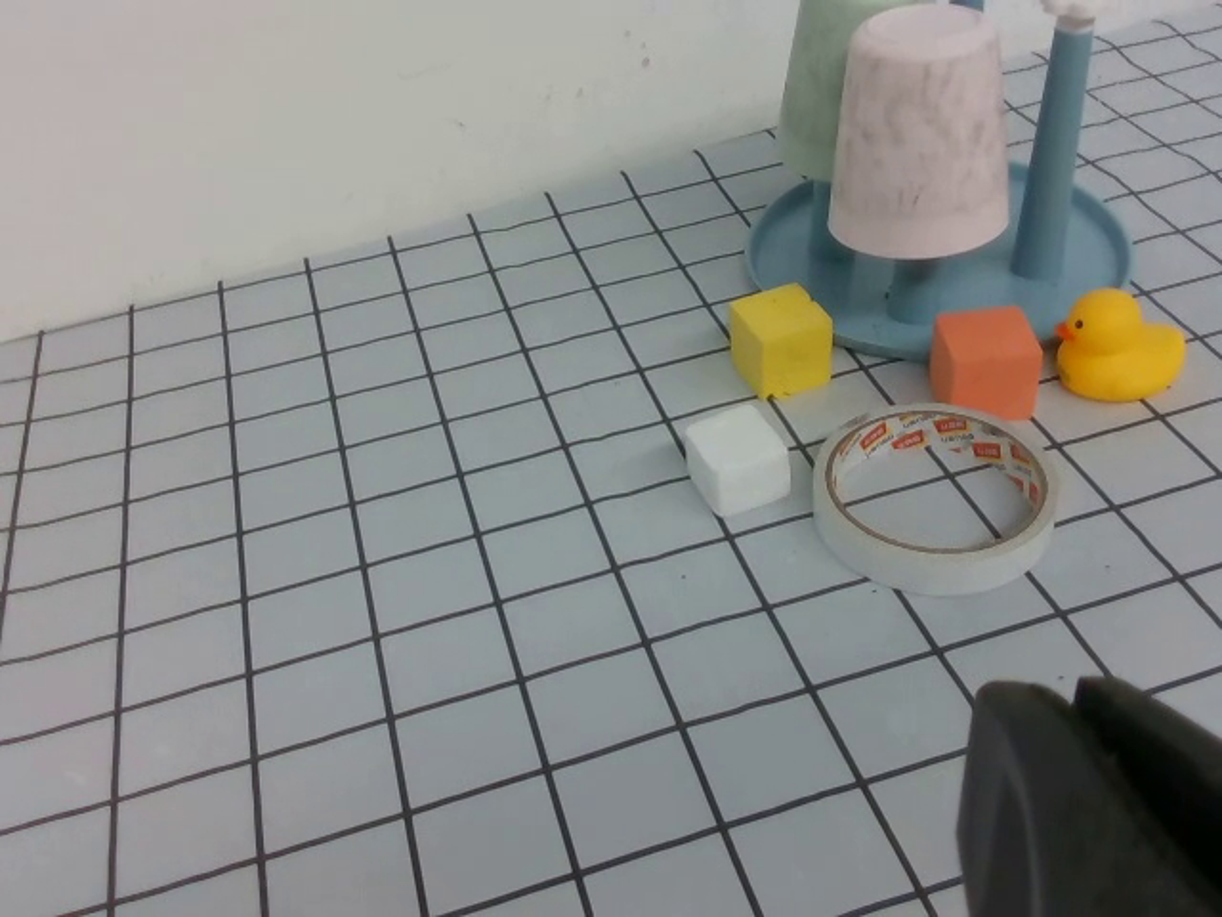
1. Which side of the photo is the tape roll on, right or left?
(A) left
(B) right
(B)
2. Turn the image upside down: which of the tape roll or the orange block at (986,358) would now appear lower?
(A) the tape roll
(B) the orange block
(B)
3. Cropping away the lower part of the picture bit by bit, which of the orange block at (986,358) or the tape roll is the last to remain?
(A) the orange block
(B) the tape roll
(A)
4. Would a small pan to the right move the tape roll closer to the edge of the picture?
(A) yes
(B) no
(B)
